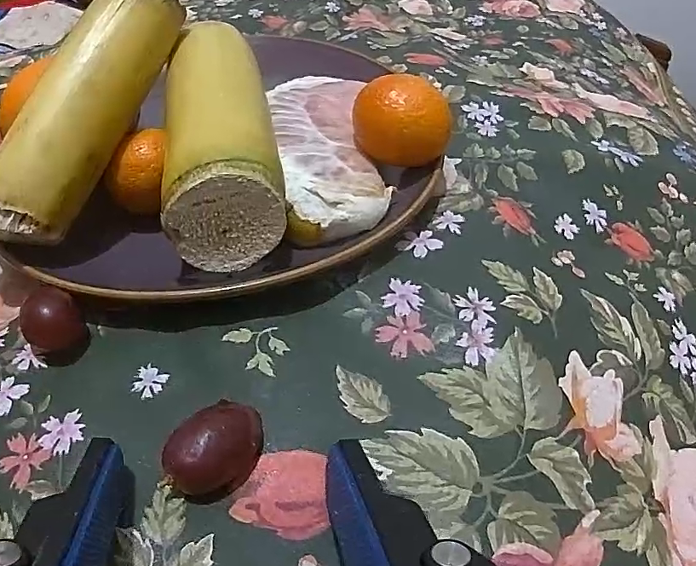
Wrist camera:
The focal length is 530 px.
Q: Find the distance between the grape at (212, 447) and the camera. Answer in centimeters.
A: 11.1cm
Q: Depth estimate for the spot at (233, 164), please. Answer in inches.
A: 5.2in
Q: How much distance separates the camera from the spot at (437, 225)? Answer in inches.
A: 7.3in
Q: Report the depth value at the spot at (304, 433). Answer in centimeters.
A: 12.9cm
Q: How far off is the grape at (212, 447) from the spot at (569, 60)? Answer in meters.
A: 0.411m
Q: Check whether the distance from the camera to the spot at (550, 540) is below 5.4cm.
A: No
